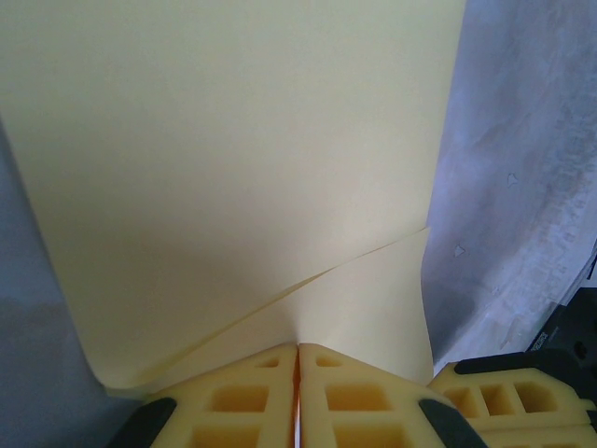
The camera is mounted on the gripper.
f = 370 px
Range to the spot at pixel (430, 49)? In centimeters, please.
=> 9.6
If I'm looking through this camera, how far away is the spot at pixel (458, 169)? In centimeters, please.
=> 13.0
what is distance of the spot at pixel (270, 36) to the camera
In centimeters, please.
=> 6.2
Give me the range from the camera to the spot at pixel (236, 361). In centimeters, please.
=> 7.9
Work out how far the spot at pixel (423, 267) is from the camera's viewpoint. In centimeters, please.
=> 13.4
Distance from camera: which is greater, the spot at pixel (413, 324) or the spot at pixel (285, 357)?
=> spot at pixel (413, 324)
